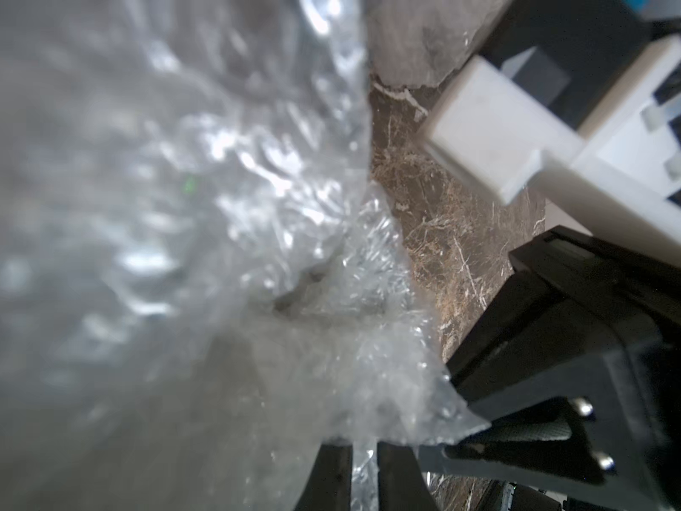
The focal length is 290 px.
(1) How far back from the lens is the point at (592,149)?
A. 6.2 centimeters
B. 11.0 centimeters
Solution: A
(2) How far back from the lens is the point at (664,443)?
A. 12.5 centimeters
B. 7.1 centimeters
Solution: B
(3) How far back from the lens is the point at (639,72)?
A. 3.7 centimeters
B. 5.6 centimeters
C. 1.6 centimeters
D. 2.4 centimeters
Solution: B
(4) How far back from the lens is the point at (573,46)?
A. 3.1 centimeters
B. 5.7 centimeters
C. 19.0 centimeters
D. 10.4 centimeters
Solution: B
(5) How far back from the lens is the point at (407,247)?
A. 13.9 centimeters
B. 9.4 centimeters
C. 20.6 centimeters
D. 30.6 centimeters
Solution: C
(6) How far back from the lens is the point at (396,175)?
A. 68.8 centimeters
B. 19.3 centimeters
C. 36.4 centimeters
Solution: B
